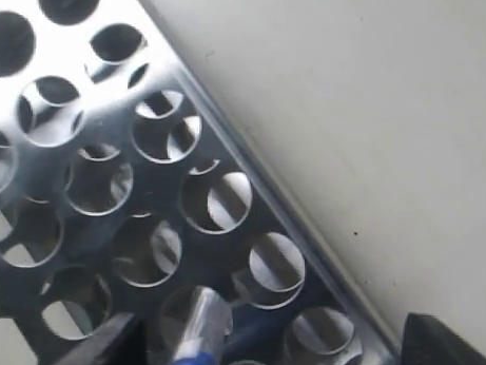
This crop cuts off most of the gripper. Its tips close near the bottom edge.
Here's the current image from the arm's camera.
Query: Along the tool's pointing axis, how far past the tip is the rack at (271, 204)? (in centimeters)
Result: about 3.8 centimeters
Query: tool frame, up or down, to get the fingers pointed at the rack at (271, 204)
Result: up
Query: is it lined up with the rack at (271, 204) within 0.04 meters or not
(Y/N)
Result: Y
